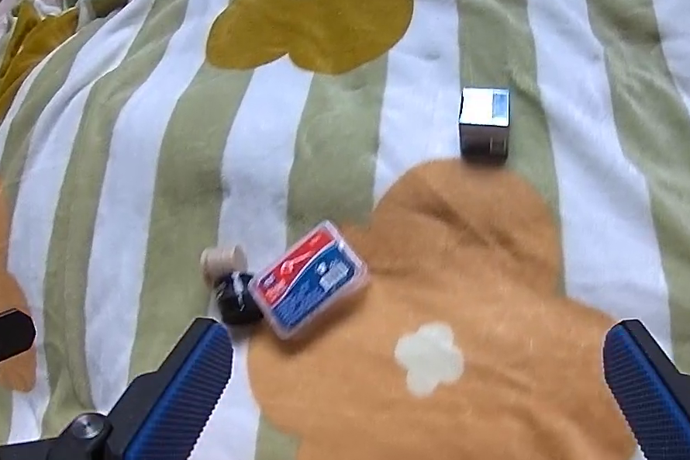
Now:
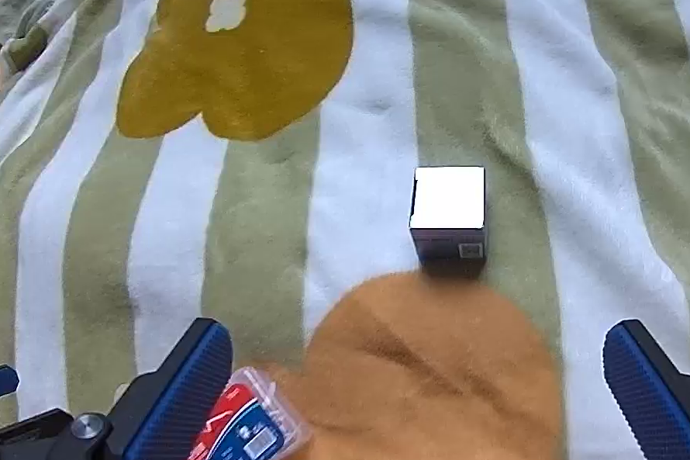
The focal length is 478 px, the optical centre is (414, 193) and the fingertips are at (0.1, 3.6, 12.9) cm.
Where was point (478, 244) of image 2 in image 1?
[504, 141]
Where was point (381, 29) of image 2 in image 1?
[435, 4]
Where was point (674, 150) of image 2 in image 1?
[643, 99]
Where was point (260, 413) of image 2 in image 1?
[336, 253]
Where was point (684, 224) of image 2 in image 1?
[649, 147]
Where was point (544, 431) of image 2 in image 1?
[548, 270]
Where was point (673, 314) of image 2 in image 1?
[638, 195]
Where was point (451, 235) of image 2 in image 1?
[486, 131]
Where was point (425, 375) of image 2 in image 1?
[462, 230]
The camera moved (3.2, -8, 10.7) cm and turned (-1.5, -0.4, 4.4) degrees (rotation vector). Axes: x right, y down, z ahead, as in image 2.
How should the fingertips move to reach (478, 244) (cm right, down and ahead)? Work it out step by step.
Same point in image 1: (504, 141)
Lens distortion: small
With the camera's turn undone = (504, 141) rotated by (1.5, 0.4, -4.4) degrees = (503, 121)
Shift in y = 121 - 244 = -123 px
Pixels from centre = 121 - 193 = -72 px
Depth = (focal length × move down - pixels from centre × move ahead) / shift = (478 × (-8) - (-72) × 10.7) / (-123) = (-3824 - (-770.4)) / (-123) = -3053.6 / (-123) = 24.8 cm
Right of the camera = (x - centre x) × depth / focal length = (478 - 414) × 24.8 / 478 = 3.3 cm
Down from the camera = (y - centre y) × depth / focal length = (244 - 193) × 24.8 / 478 = 2.6 cm
From the fingertips = (right, down, depth) - fingertips = (3.3, 2.6, 24.8) - (0.1, 3.6, 12.9) = (3.2, -1.0, 11.9) cm
Is that point where the fingertips would close? no
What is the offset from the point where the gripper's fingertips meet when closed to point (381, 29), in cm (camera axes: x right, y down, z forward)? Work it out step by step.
Same point in image 1: (435, 4)
Lens distortion: small
With the camera's turn undone = (435, 4) rotated by (1.5, 0.4, -4.4) degrees = (423, -12)
Shift in x = 423 - 381 = 42 px
Pixels from centre = 423 - 414 = 9 px
Depth = (focal length × move right - pixels from centre × move ahead) / shift = (478 × 3.2 - 9 × 10.7) / 42 = (1529.6 - 96.3) / 42 = 1433.3 / 42 = 34.1 cm
Right of the camera ≈ -2.4 cm
Down from the camera ≈ -12.2 cm
From the fingertips = (right, down, depth) - fingertips = (-2.4, -12.2, 34.1) - (0.1, 3.6, 12.9) = (-2.5, -15.8, 21.2) cm
Is that point where the fingertips would close? no
